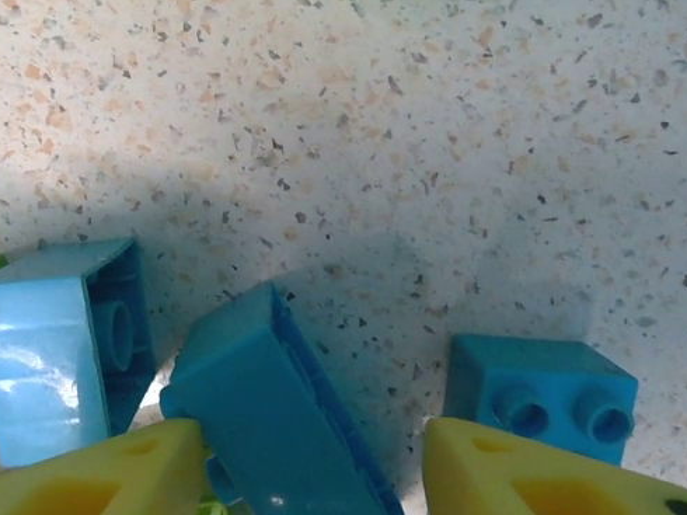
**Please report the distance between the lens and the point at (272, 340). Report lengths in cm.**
The estimated depth of the point at (272, 340) from the camera is 8.8 centimetres.

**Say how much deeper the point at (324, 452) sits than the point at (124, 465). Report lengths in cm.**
Relative to the point at (124, 465), the point at (324, 452) is further back by 2.2 centimetres.

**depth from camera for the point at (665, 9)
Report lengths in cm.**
In camera coordinates, the point at (665, 9) has a depth of 11.7 centimetres.

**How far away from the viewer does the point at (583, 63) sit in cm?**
From where the picture was taken, the point at (583, 63) is about 11.7 centimetres away.

